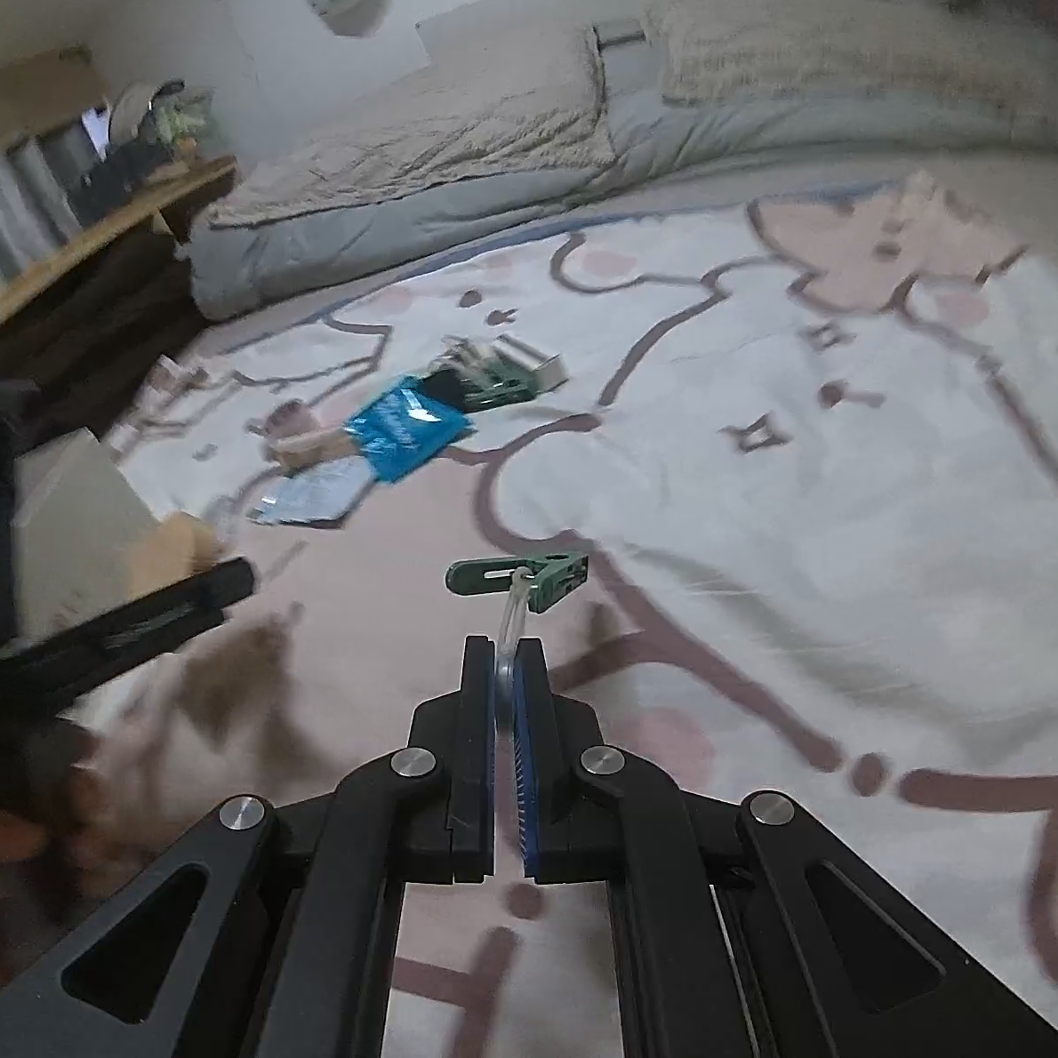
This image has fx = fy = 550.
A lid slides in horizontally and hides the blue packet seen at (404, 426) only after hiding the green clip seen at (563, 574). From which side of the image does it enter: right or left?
right
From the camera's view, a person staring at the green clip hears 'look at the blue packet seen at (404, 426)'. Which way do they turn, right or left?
left
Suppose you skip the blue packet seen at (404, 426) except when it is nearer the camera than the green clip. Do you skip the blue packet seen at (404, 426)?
yes
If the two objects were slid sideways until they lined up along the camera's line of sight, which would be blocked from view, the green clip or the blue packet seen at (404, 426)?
the blue packet
